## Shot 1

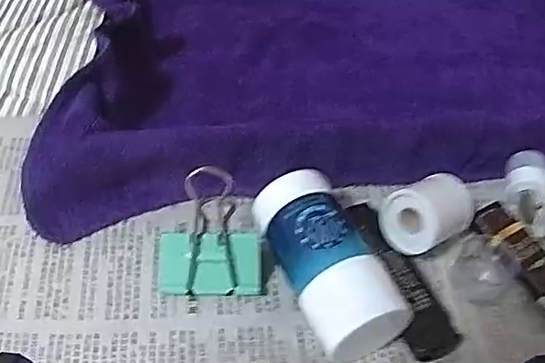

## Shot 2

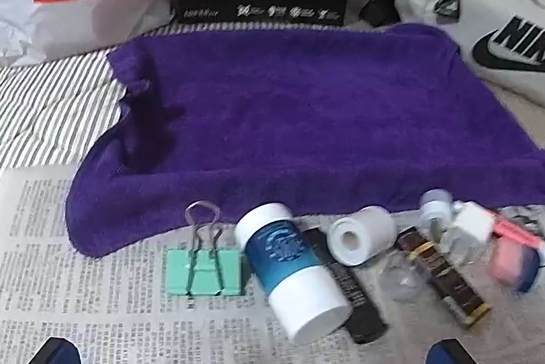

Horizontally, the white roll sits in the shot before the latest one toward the right.
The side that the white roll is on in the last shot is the right.
